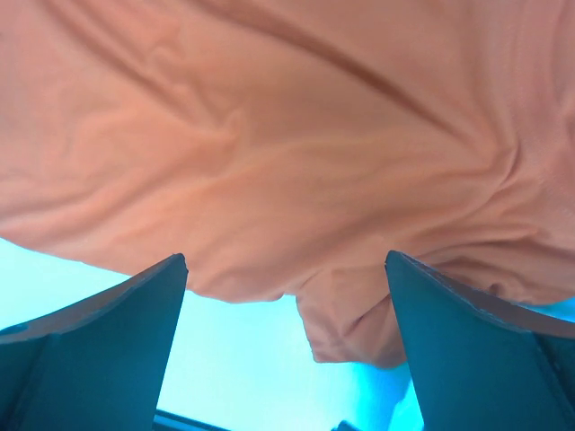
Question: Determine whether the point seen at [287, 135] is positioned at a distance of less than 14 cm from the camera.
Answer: No

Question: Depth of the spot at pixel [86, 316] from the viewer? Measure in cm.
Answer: 8.3 cm

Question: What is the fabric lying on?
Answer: The fabric is lying on a pale, bluish-white surface.

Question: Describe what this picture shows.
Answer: A wrinkled orange-brown piece of fabric is spread over a pale bluish-white surface, with two dark gripper fingers at the bottom corners.

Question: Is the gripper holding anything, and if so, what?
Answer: Nothing clearly gripped

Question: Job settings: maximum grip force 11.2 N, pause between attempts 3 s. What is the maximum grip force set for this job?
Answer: The maximum grip force is 11.2 N.

